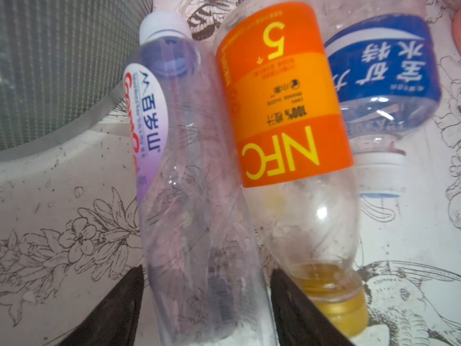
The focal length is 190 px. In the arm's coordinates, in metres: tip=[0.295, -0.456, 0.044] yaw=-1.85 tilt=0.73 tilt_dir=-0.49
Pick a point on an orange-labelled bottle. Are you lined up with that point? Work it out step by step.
Orange-labelled bottle: pixel (285, 119)
Going straight down, the gripper lands at: (200, 266)
Gap right in the picture ≈ 0.029 m
Gap up in the picture ≈ 0.067 m
Picture right, in the arm's axes = (cos(yaw), sin(yaw)) = (cos(-1.85), sin(-1.85)) = (-0.276, -0.961)
Picture up, in the arm's axes = (-sin(yaw), cos(yaw)) = (0.961, -0.276)
Move = gap right × picture right + gap up × picture up = 0.029 × (-0.276, -0.961) + 0.067 × (0.961, -0.276) = (0.056, -0.046) m
New position = tip + move = (0.295, -0.456) + (0.056, -0.046) = (0.351, -0.502) m
Distance to move = √(0.056² + (-0.046)²) = 0.072 m
Lined up (within 0.02 m)? 0.072 ≥ 0.02, so no
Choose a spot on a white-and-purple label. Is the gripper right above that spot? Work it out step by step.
White-and-purple label: pixel (149, 124)
Going straight down, the gripper lands at: (200, 266)
Gap right in the picture ≈ -0.030 m
Gap up in the picture ≈ 0.063 m
Picture right, in the arm's axes = (cos(yaw), sin(yaw)) = (cos(-1.85), sin(-1.85)) = (-0.276, -0.961)
Picture up, in the arm's axes = (-sin(yaw), cos(yaw)) = (0.961, -0.276)
Move = gap right × picture right + gap up × picture up = -0.030 × (-0.276, -0.961) + 0.063 × (0.961, -0.276) = (0.069, 0.011) m
New position = tip + move = (0.295, -0.456) + (0.069, 0.011) = (0.364, -0.445) m
Distance to move = √(0.069² + 0.011²) = 0.070 m
Lined up (within 0.02 m)? 0.070 ≥ 0.02, so no
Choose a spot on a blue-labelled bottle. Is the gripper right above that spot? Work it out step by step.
Blue-labelled bottle: pixel (380, 60)
Going straight down, the gripper lands at: (200, 266)
Gap right in the picture ≈ 0.084 m
Gap up in the picture ≈ 0.101 m
Picture right, in the arm's axes = (cos(yaw), sin(yaw)) = (cos(-1.85), sin(-1.85)) = (-0.276, -0.961)
Picture up, in the arm's axes = (-sin(yaw), cos(yaw)) = (0.961, -0.276)
Move = gap right × picture right + gap up × picture up = 0.084 × (-0.276, -0.961) + 0.101 × (0.961, -0.276) = (0.074, -0.109) m
New position = tip + move = (0.295, -0.456) + (0.074, -0.109) = (0.369, -0.565) m
Distance to move = √(0.074² + (-0.109)²) = 0.132 m
Lined up (within 0.02 m)? 0.132 ≥ 0.02, so no
